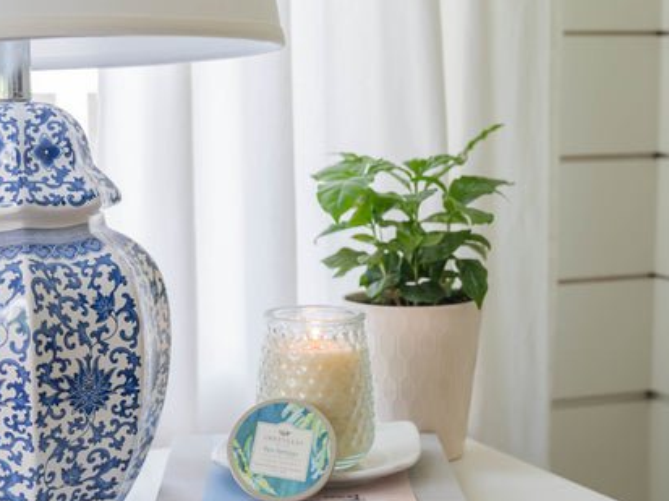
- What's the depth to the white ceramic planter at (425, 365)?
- Roughly 1.738 m.
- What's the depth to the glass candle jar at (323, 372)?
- Roughly 1.587 m.
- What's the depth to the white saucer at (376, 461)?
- Roughly 1.609 m.
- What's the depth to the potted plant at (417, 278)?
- Roughly 1.757 m.
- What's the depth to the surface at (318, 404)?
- Roughly 1.585 m.
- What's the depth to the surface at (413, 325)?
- Roughly 1.731 m.
